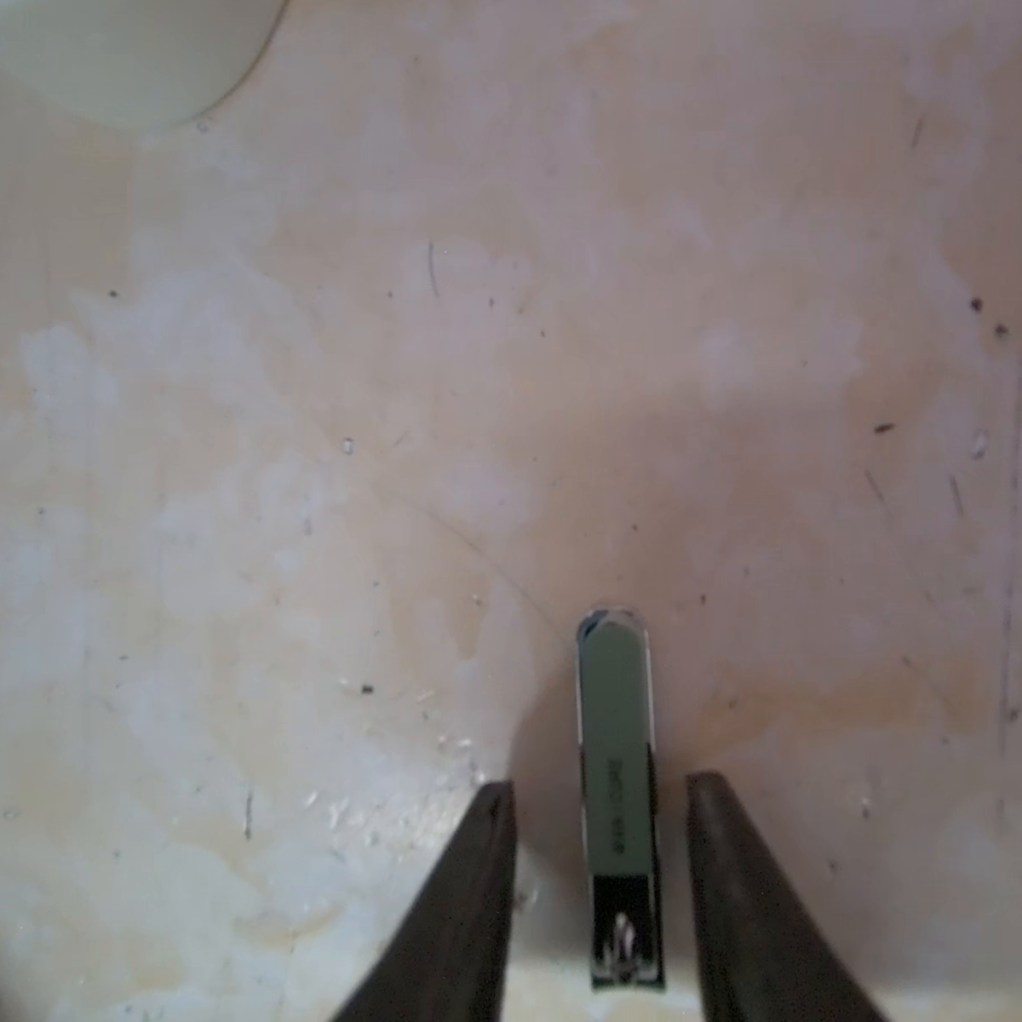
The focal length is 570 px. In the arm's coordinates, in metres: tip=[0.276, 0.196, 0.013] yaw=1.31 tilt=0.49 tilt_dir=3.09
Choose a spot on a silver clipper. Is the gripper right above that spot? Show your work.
Silver clipper: pixel (617, 795)
Where the gripper would land: (597, 819)
Error right in the picture ~ 0.004 m
Error up in the picture ~ 0.004 m
Picture right, in the arm's axes = (cos(yaw), sin(yaw)) = (cos(1.31), sin(1.31)) = (0.258, 0.966)
Picture up, in the arm's axes = (-sin(yaw), cos(yaw)) = (-0.966, 0.258)
Move = error right * picture right + error up * picture up = 0.004 * (0.258, 0.966) + 0.004 * (-0.966, 0.258) = (-0.003, 0.005) m
Goal = tip + move = (0.276, 0.196) + (-0.003, 0.005) = (0.273, 0.201) m
Distance to move = sqrt((-0.003)**2 + 0.005**2) = 0.006 m
Lined up (within 0.02 m)? 0.006 < 0.02, so yes
